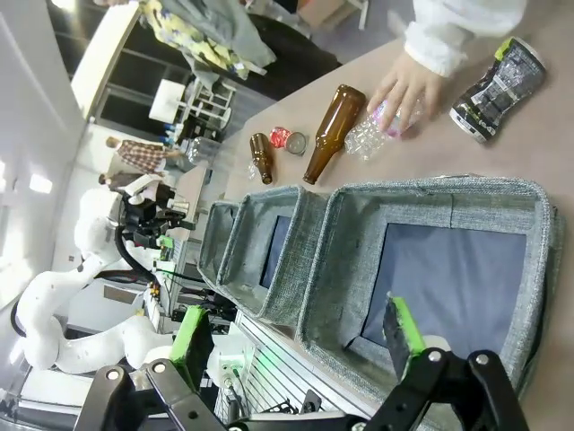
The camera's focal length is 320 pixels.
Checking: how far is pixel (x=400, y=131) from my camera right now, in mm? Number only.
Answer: 441
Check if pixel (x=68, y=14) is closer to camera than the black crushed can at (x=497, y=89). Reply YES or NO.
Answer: NO
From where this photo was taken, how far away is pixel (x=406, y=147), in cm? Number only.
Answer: 45.0
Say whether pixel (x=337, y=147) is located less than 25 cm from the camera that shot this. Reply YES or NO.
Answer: NO
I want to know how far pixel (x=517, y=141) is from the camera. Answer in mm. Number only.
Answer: 291
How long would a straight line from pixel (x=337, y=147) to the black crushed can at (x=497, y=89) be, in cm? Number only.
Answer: 33.3
